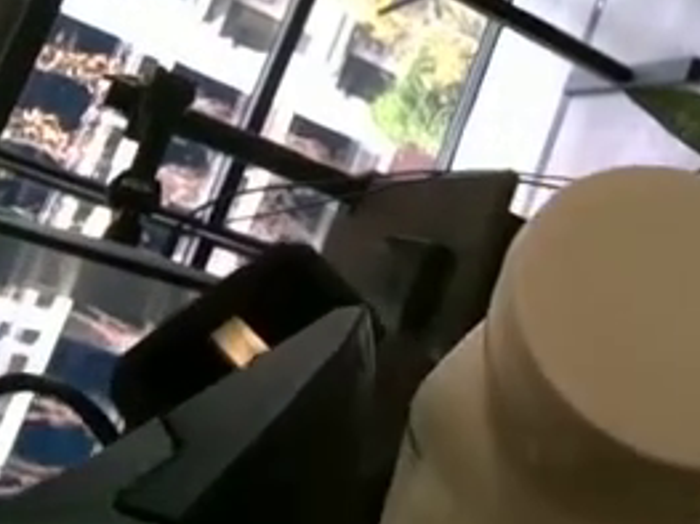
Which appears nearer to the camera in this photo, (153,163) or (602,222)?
(602,222)

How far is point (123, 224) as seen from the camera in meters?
1.12

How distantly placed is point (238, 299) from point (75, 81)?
353.8 centimetres

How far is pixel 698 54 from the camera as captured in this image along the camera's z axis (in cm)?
241.4

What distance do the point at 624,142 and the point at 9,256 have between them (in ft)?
6.93

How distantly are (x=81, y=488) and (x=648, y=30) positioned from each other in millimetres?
2969

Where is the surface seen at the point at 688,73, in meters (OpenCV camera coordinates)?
(1.014, -0.568, 2.431)

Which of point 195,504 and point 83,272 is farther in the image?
point 83,272

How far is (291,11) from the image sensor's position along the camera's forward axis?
12.092 feet

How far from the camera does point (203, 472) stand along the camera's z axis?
6.9 cm

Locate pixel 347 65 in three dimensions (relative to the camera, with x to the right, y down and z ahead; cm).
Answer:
(-0.3, -84.9, 372.8)

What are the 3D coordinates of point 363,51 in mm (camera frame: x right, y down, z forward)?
(64, -909, 3726)

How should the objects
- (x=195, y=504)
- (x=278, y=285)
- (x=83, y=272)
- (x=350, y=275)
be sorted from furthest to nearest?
1. (x=350, y=275)
2. (x=83, y=272)
3. (x=278, y=285)
4. (x=195, y=504)

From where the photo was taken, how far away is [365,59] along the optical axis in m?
3.74

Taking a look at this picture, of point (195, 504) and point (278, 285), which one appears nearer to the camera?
point (195, 504)

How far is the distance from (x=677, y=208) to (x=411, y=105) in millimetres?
3786

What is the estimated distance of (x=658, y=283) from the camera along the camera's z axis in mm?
89

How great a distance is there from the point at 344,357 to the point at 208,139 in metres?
1.20

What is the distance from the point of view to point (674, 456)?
81mm

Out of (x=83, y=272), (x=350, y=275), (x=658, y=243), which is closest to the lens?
(x=658, y=243)

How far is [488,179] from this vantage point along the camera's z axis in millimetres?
1000

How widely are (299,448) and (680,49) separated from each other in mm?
2728

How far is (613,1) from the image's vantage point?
9.936 feet
